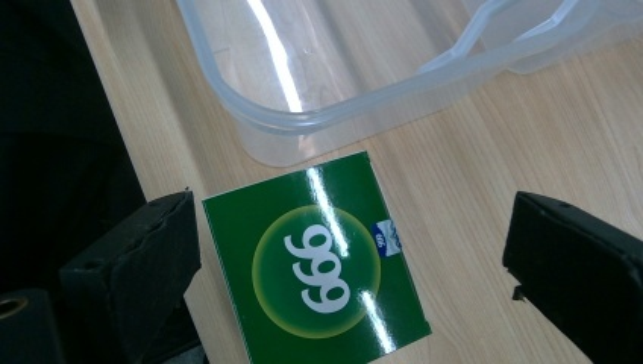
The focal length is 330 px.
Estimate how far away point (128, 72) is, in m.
0.213
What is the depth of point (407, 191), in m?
0.231
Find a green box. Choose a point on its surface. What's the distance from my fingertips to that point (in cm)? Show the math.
Where the fingertips would meet: pixel (347, 200), depth: about 11.2 cm
Green box: pixel (326, 307), depth: about 13.6 cm
Ahead = object depth - fingertip depth = 13.6 - 11.2 = 2.4 cm
Right of the fingertips: about -0.6 cm
Down from the fingertips: about 4.5 cm
Straight-line distance = sqrt(ahead^2 + right^2 + down^2) = sqrt(2.4^2 + (-0.6)^2 + 4.5^2) = 5.1 cm
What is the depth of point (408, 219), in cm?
22.8
